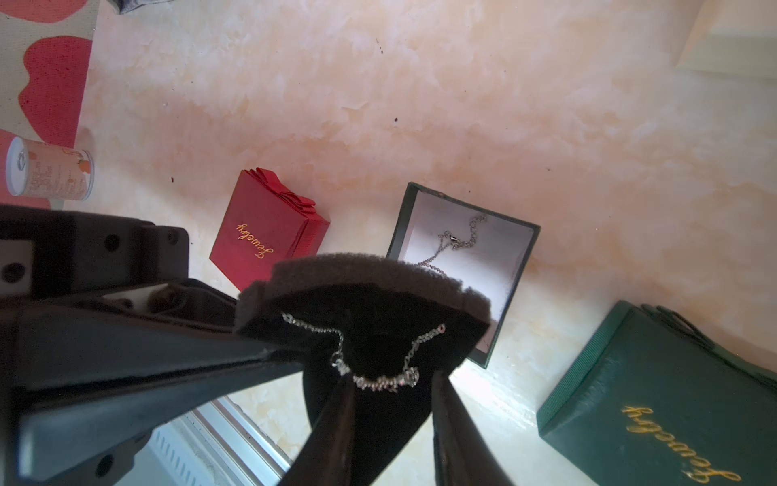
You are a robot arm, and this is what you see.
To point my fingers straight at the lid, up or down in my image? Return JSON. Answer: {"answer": "down"}
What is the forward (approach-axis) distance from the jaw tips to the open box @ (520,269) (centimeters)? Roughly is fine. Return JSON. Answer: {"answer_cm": 8}
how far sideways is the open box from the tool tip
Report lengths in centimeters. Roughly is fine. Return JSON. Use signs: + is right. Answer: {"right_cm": 8}
